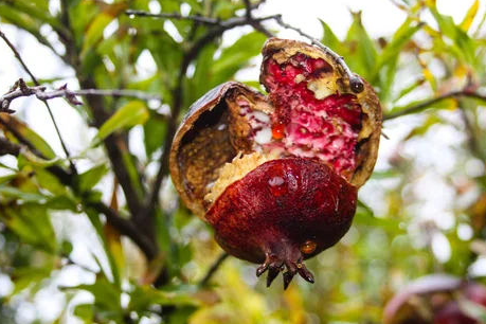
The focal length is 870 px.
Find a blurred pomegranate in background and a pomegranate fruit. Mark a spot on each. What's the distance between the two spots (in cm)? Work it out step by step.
Blurred pomegranate in background: at (444, 315), depth ≈ 55.0 cm
Pomegranate fruit: at (280, 159), depth ≈ 31.6 cm
Offset in the image plane ≈ 13.9 cm
Depth offset = 55.0 - 31.6 = 23.4 cm
Total distance = √(offset in the image plane² + depth offset²) = √(13.9² + 23.4²) = 27.2 cm
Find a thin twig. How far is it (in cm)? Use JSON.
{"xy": [46, 96], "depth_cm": 32.0}
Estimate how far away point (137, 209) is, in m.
0.463
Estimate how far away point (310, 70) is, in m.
0.328
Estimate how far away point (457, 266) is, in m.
0.597
